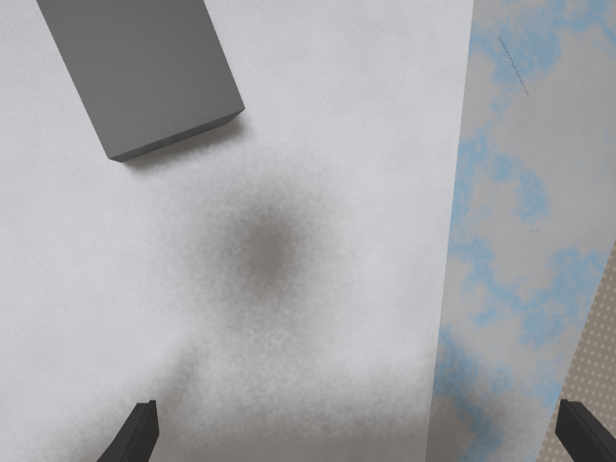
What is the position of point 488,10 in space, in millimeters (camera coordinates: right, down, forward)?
(70, -86, 195)

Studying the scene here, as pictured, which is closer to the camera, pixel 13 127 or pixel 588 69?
pixel 13 127

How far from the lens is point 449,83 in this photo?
0.193 m

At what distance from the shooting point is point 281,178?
0.179m

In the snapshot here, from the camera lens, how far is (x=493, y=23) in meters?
0.196

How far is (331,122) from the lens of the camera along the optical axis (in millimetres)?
182

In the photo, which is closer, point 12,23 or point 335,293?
point 12,23

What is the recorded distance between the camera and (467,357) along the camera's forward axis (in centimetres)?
20.9

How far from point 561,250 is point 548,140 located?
48 millimetres

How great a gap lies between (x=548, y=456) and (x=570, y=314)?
4.342 feet

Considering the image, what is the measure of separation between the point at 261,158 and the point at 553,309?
0.470ft

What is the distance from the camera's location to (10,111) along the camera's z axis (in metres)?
0.154

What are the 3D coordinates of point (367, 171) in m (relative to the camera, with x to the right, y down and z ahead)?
(0.022, -0.022, 0.187)

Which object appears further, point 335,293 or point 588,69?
point 588,69

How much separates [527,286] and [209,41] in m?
0.162

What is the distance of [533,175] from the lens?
0.208m

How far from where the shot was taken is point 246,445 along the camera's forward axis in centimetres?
18.6
